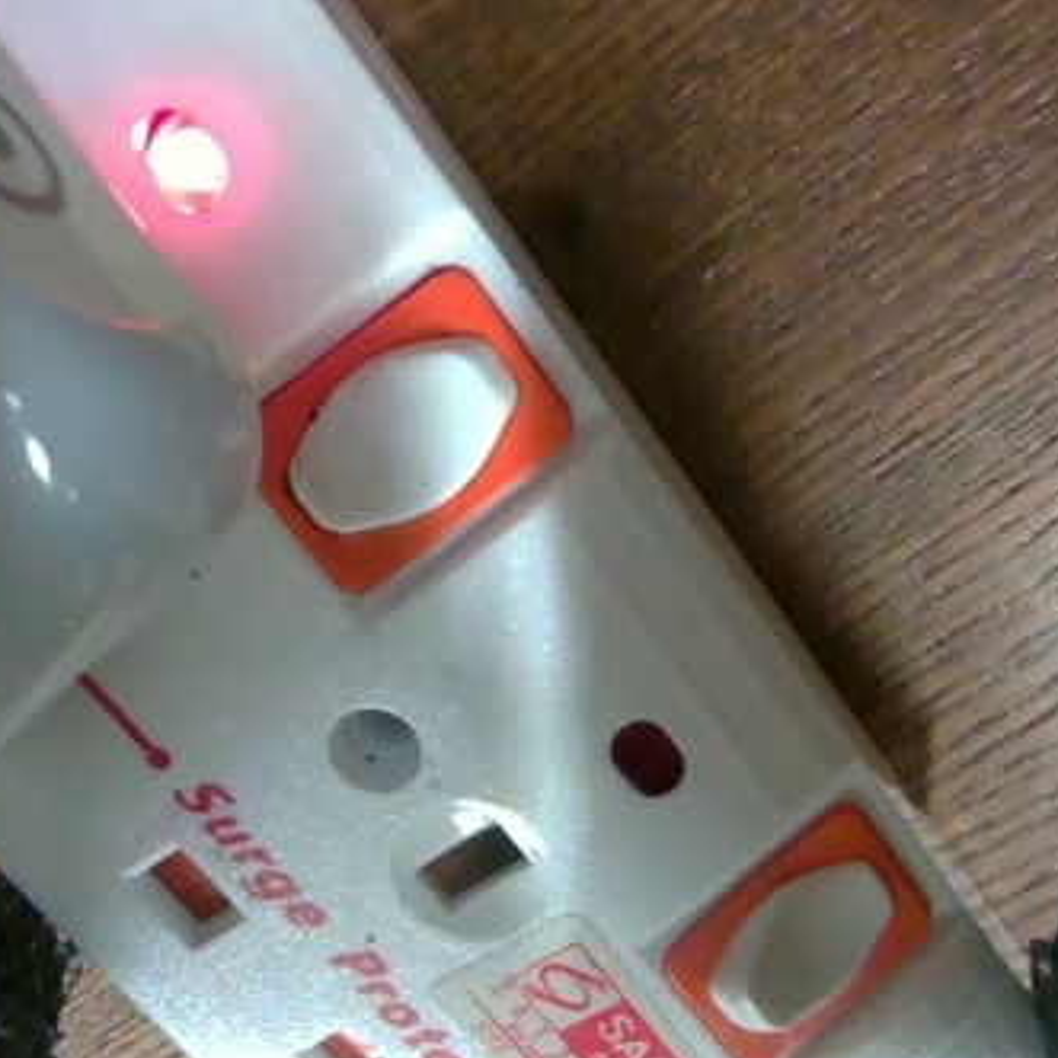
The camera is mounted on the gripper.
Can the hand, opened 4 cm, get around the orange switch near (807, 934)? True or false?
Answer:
True.
